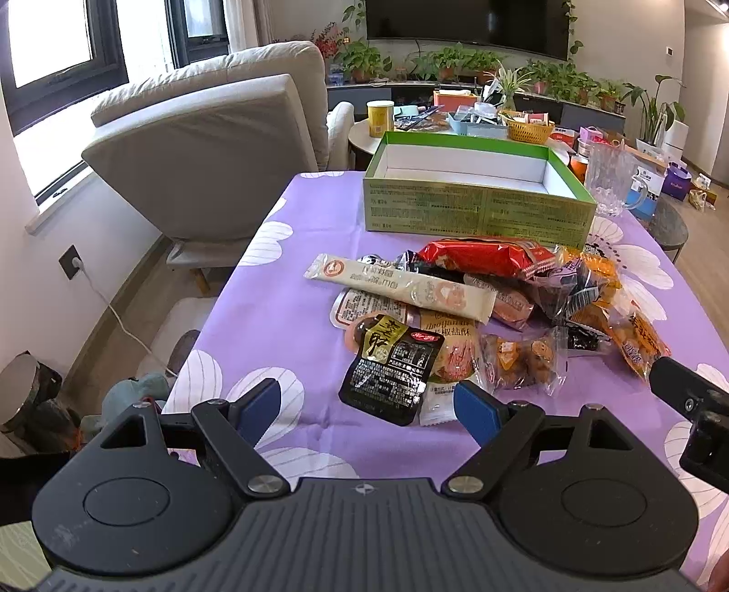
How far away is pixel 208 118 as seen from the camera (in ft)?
1.755

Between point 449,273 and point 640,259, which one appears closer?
point 449,273

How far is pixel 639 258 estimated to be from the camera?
347mm

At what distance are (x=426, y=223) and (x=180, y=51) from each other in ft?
6.359

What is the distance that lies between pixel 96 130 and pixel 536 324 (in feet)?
3.103

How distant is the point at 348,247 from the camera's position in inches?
14.95

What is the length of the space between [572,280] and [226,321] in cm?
30.6

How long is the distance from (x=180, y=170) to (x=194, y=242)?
0.376m

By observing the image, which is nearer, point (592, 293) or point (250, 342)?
point (592, 293)

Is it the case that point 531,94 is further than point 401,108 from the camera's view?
Yes

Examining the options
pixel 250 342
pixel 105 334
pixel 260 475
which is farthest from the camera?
pixel 105 334

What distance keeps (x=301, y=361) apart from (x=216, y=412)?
0.581 ft

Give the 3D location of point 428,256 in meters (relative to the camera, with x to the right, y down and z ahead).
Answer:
(0.057, -0.044, 0.296)

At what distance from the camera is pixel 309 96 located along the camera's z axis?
2.068ft

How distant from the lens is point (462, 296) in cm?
26.5

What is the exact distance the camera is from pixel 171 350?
3.101ft

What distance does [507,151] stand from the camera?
0.476 m

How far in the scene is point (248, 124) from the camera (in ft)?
1.856

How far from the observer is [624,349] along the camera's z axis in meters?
0.221

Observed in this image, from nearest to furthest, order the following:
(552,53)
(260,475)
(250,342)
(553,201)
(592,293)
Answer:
1. (260,475)
2. (592,293)
3. (250,342)
4. (553,201)
5. (552,53)

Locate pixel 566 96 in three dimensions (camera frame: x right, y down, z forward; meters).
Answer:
(1.573, -1.624, 1.940)

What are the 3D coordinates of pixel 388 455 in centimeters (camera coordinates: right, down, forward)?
(1.6, 9.7, 20.7)

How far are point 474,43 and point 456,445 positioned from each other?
2742mm
